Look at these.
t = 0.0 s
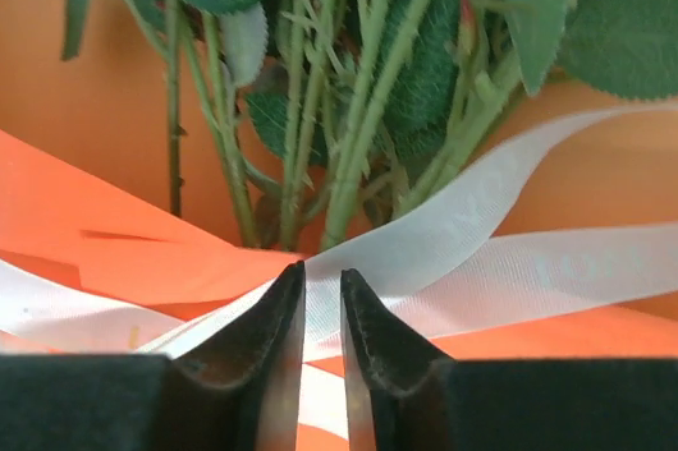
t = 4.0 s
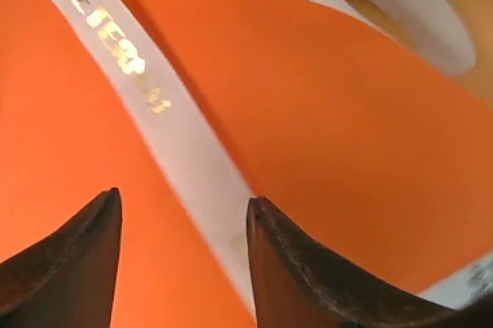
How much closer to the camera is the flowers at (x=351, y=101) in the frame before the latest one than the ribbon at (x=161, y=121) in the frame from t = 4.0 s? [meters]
0.069 metres
